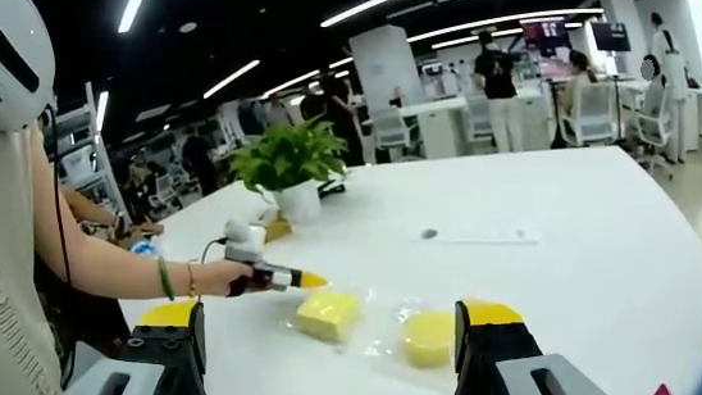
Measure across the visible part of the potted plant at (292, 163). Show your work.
Actual span: about 27.9 cm
Opposite edges: (271, 191), (324, 122)
Span in pixels = sqrt((324 - 271)^2 + (191 - 122)^2) = 87 px
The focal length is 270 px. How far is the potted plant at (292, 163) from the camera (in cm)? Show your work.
Distance from the camera = focal length * actual span / span in pixels = 270 * 27.9 / 87 = 86.6 cm
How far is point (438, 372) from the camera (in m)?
0.260
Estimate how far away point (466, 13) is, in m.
4.707
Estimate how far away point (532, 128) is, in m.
2.273
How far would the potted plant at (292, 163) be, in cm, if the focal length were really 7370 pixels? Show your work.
Distance from the camera = focal length * actual span / span in pixels = 7370 * 27.9 / 87 = 2363.5 cm
